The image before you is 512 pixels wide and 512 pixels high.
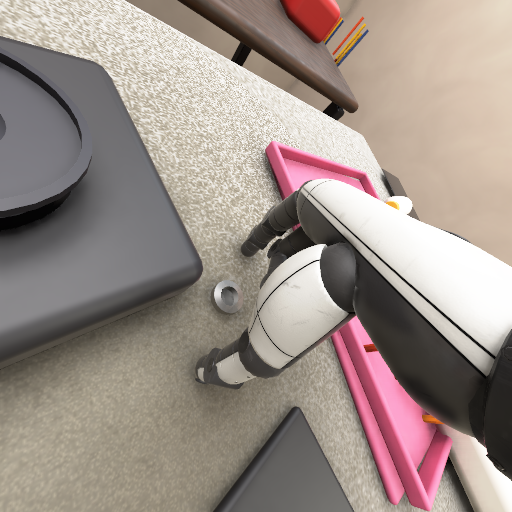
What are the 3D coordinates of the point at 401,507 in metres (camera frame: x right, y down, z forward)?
(0.168, 0.290, 0.273)

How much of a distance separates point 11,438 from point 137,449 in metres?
0.068

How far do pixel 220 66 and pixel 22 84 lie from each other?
0.398 m

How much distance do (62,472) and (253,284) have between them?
198mm

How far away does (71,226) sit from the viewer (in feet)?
0.469

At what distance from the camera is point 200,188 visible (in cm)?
28.6

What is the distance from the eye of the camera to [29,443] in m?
0.132

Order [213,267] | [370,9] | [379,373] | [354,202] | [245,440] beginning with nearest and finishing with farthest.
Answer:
[354,202] → [245,440] → [213,267] → [379,373] → [370,9]

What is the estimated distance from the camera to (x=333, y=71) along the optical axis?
1.000 m

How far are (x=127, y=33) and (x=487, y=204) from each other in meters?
1.892

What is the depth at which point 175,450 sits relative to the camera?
0.170 meters

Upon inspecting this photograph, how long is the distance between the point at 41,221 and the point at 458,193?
1.994 m

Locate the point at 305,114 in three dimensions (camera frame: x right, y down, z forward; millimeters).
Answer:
(125, -357, 598)

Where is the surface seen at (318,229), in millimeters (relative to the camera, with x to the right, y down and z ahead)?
(33, -14, 126)

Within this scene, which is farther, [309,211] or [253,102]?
[253,102]

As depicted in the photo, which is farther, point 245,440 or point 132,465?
point 245,440

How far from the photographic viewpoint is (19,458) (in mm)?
128

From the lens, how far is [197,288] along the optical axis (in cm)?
23.1

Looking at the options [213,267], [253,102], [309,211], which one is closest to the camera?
[309,211]

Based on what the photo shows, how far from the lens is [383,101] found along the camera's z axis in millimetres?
1771

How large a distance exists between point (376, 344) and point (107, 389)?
6.84 inches

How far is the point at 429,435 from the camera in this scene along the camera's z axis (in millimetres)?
341

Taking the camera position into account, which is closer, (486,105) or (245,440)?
(245,440)
